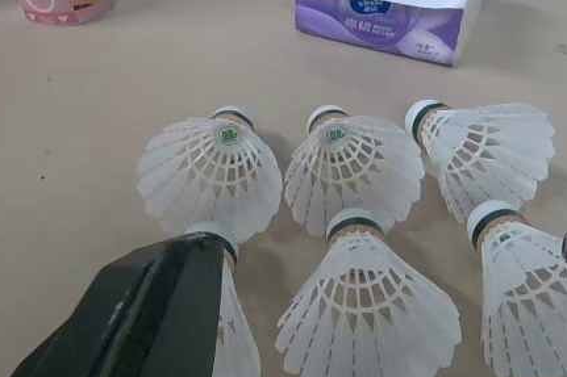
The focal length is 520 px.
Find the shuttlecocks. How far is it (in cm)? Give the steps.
Pixel: (354, 167)
Edge pixels: (286, 177), (423, 169)
Apparent span = sqrt((423 - 286)^2 + (177 - 169)^2) = 137 px
Real span: about 6.4 cm
Depth = focal length * real span / apparent span = 520 * 6.4 / 137 = 24.3 cm
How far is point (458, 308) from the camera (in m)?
0.21
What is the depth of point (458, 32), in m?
0.34
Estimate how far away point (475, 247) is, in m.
0.22
